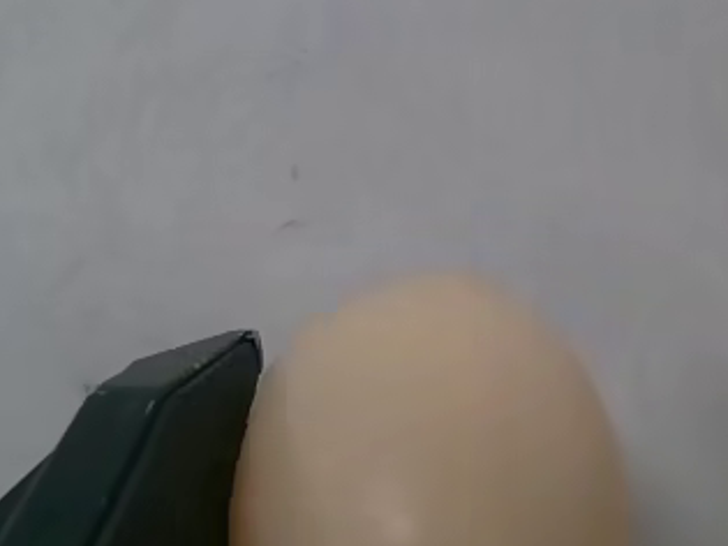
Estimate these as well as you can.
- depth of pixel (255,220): 0.133 metres
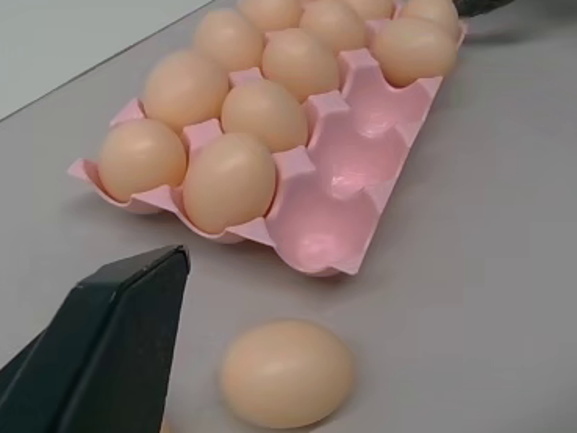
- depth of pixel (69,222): 0.294 metres
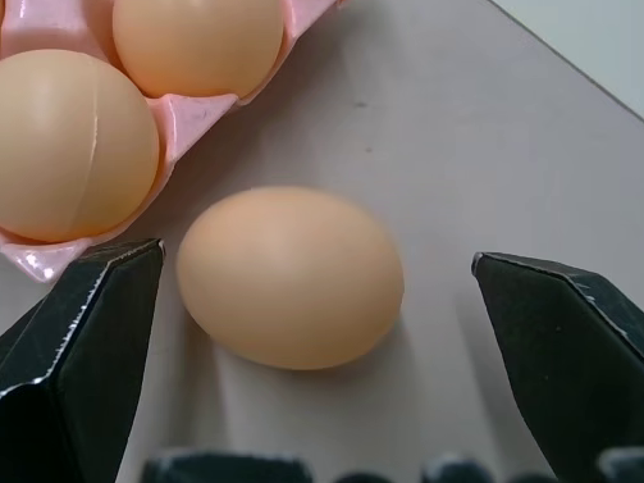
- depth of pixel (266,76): 0.124 metres
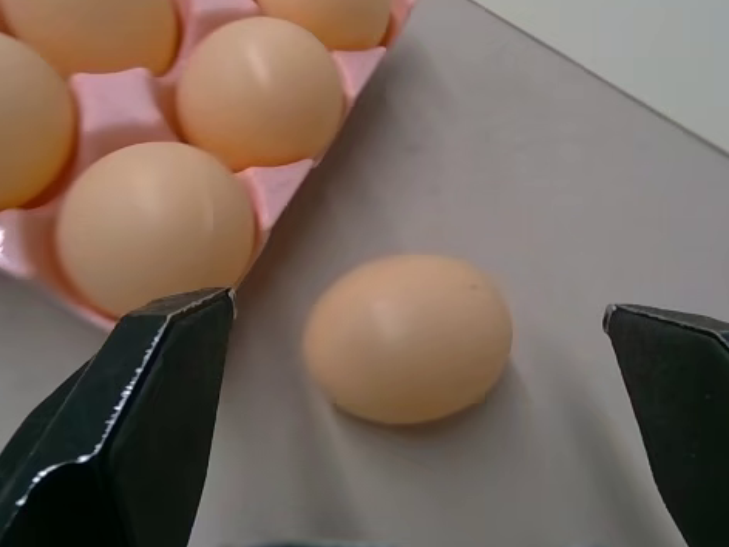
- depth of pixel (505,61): 0.223 metres
